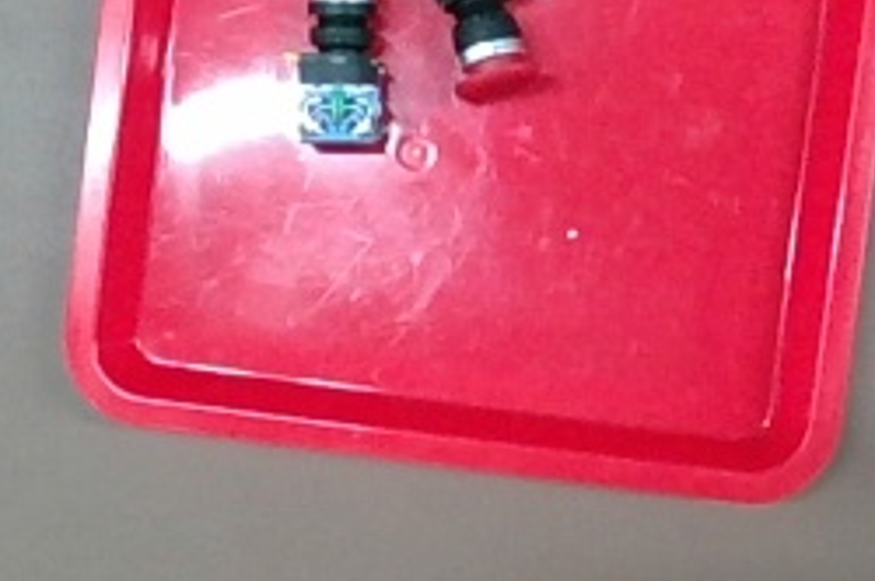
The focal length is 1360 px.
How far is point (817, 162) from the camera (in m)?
0.59
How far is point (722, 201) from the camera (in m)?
0.60
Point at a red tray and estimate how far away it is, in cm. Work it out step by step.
Location: (586, 274)
Edge pixels: (93, 103), (871, 202)
Apparent size = sqrt((871 - 93)^2 + (202 - 103)^2) = 784 px
Physical size: about 33.2 cm
Distance from the camera = focal length * physical size / apparent size = 1360 * 33.2 / 784 = 57.6 cm
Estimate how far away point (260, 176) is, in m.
0.60
